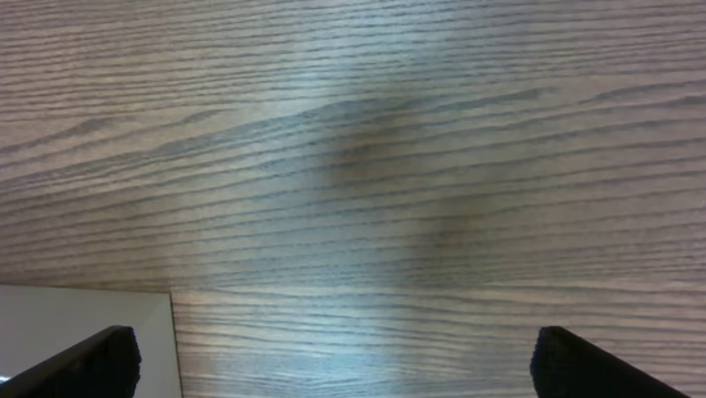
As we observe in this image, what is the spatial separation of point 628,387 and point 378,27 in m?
0.208

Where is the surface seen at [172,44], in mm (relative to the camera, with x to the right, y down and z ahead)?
(-107, -92, 239)

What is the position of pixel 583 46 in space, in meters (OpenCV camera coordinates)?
(0.124, -0.082, 0.230)

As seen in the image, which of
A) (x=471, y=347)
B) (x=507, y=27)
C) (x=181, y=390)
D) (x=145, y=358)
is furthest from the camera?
(x=181, y=390)

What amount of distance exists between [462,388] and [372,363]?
0.064 metres

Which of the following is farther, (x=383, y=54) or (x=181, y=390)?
(x=181, y=390)

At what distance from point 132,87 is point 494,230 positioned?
0.784 ft

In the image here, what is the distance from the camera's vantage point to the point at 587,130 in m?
0.242

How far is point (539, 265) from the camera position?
0.265 meters

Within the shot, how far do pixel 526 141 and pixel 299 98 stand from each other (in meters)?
0.134

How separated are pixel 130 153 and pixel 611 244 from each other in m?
0.304

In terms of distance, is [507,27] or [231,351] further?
[231,351]

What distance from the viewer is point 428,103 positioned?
0.242 m

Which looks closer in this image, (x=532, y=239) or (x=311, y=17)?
(x=311, y=17)

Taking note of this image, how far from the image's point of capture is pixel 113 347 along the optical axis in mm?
83

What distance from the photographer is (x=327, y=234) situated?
0.267 metres

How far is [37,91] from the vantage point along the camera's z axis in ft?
0.822

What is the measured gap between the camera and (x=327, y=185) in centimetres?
25.8

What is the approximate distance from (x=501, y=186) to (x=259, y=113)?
0.151 meters

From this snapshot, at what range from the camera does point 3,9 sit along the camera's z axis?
238 mm

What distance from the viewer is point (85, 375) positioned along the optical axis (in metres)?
0.073

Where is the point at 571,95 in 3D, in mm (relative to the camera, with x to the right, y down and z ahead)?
(121, -57, 237)

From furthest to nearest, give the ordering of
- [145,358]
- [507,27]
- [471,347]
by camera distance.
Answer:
1. [471,347]
2. [145,358]
3. [507,27]
